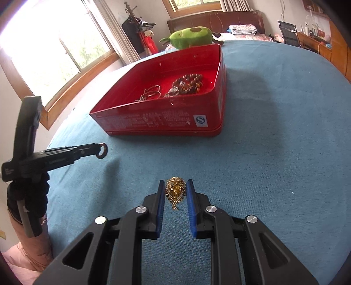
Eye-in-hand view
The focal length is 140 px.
farther target (the gold brooch @ (174, 193), the green plush toy @ (193, 36)) ... The green plush toy.
the spot at pixel (137, 133)–the blue-covered table @ (274, 131) distance ... 21.5 centimeters.
the spot at pixel (185, 57) ↔ the gold brooch @ (174, 193) distance ... 31.9 centimeters.
real distance the spot at pixel (75, 107) to the green plush toy @ (193, 36) ... 74.7 centimeters.
the blue-covered table @ (274, 131) z-depth ... 14.3 centimeters.
which nearer the spot at pixel (178, 236) vs the spot at pixel (137, 146) ... The spot at pixel (178, 236).
est. distance the spot at pixel (160, 195) to the spot at pixel (137, 146) ... 13.6 centimeters.
